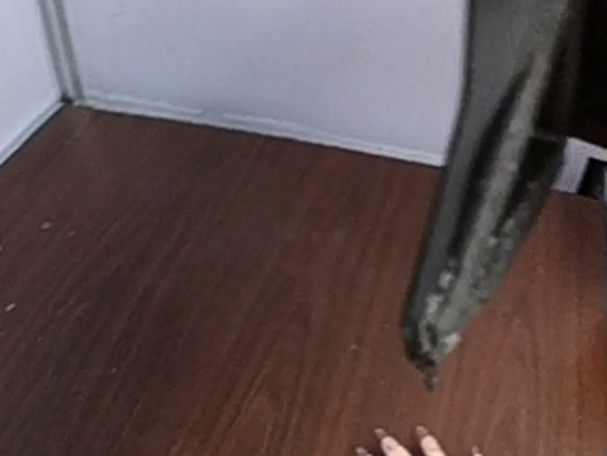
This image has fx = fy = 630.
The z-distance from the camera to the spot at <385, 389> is 48 cm.
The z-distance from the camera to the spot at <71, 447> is 44 cm.
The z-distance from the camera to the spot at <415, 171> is 69 cm.
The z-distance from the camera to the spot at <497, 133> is 8 cm.
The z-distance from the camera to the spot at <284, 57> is 72 cm.
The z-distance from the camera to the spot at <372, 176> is 68 cm.
